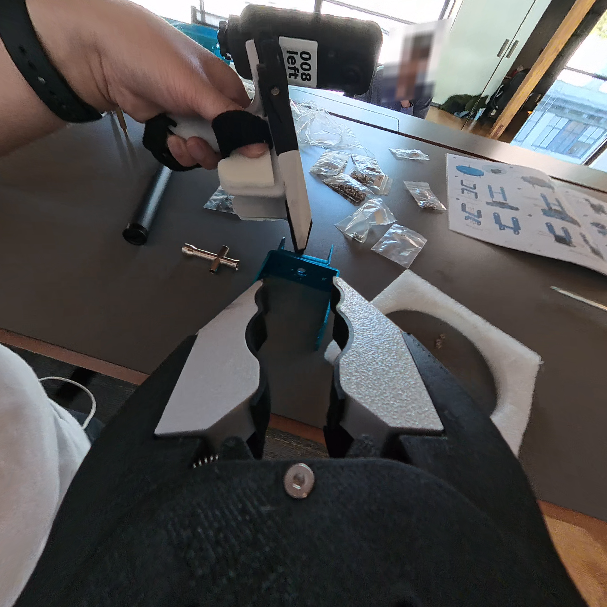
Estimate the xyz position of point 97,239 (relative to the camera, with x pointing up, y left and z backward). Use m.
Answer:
(0.052, 0.167, -0.206)

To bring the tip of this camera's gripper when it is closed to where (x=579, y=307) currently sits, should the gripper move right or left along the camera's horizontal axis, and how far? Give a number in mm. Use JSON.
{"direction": "right", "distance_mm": 281}

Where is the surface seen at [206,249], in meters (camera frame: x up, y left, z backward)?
(0.046, 0.083, -0.220)

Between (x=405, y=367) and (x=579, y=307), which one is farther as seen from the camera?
(x=579, y=307)

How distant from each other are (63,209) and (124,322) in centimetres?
14.1

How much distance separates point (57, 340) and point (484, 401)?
0.905 feet

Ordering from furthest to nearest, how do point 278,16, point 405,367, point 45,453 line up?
point 278,16
point 45,453
point 405,367

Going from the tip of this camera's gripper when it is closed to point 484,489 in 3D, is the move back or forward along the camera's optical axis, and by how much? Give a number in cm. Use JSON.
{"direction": "back", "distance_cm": 10.1}

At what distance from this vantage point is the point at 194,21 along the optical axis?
6.539 feet

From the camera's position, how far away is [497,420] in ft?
0.51

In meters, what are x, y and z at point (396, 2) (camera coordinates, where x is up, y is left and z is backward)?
(2.818, -0.871, -2.383)

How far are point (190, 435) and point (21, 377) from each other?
0.544 feet

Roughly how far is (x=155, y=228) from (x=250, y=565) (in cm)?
24.7

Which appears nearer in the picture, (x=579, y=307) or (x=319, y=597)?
(x=319, y=597)

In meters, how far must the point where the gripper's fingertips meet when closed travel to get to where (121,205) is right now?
0.20

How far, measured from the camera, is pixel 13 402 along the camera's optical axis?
0.447 feet

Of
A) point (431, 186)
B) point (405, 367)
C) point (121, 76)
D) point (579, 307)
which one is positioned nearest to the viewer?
point (405, 367)

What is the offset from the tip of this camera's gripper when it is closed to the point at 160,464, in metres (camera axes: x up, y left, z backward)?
(-0.049, 0.030, 0.097)

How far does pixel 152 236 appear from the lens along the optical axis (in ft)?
0.72

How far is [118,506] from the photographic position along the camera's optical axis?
50mm

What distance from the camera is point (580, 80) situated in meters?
2.51

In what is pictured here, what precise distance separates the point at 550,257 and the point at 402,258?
193 millimetres

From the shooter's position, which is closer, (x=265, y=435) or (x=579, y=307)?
(x=265, y=435)

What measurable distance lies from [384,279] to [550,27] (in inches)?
284.68

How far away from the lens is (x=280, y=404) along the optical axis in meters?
0.15

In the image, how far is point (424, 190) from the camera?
1.189 feet

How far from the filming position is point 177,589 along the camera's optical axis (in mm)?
38
